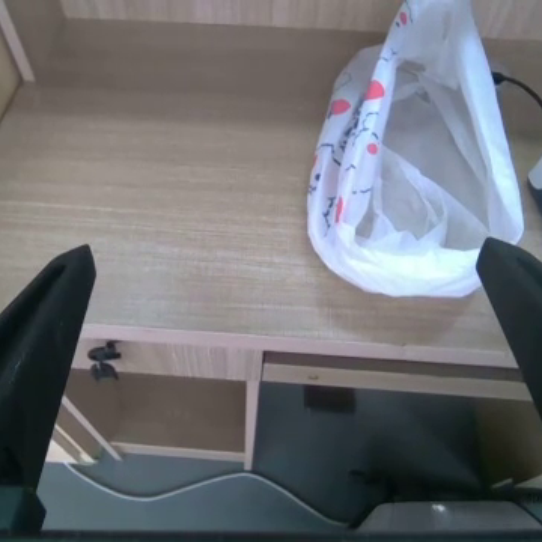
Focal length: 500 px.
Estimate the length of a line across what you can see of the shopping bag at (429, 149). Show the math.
Physical size ≈ 17.0 cm
Edges: (316, 149), (509, 149)
Size in the image = 509 - 316 = 193 px
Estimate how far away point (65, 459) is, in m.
1.002
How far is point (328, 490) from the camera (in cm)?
102.8
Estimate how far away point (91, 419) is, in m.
0.836
